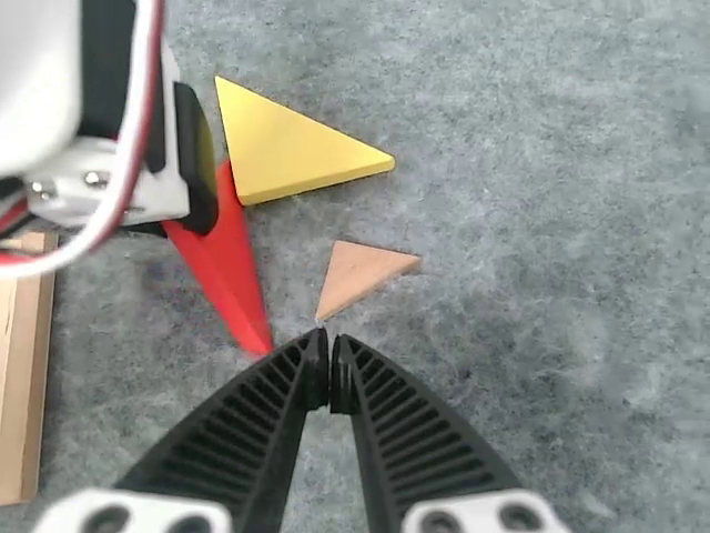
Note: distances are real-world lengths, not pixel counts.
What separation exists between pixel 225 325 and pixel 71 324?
63 mm

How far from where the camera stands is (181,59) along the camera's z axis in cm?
25.6

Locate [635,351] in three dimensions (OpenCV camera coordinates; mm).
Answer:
(107, 34, 190)

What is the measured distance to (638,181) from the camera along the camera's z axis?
0.711 ft

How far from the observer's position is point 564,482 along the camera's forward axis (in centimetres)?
17.4

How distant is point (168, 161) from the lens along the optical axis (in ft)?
0.447

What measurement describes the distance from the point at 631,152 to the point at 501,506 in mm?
198

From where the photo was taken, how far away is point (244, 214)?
219 millimetres

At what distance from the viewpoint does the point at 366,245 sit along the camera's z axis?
207mm

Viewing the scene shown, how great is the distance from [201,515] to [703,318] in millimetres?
200

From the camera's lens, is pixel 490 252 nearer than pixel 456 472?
No

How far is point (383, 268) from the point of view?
203mm

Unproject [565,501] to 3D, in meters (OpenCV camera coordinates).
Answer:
(0.073, 0.082, 0.172)

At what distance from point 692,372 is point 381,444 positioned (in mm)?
153

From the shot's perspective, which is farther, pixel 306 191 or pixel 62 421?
pixel 306 191

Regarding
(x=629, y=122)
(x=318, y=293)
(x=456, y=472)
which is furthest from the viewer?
(x=629, y=122)

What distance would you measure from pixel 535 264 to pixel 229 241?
0.122 metres

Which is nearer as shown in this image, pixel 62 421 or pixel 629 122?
pixel 62 421

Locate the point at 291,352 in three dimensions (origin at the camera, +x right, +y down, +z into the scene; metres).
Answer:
(-0.014, 0.022, 0.121)

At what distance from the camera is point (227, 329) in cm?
20.0

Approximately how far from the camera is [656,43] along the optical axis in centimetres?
24.5

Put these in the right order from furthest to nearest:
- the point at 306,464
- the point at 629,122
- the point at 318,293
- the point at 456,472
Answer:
the point at 629,122 → the point at 318,293 → the point at 306,464 → the point at 456,472
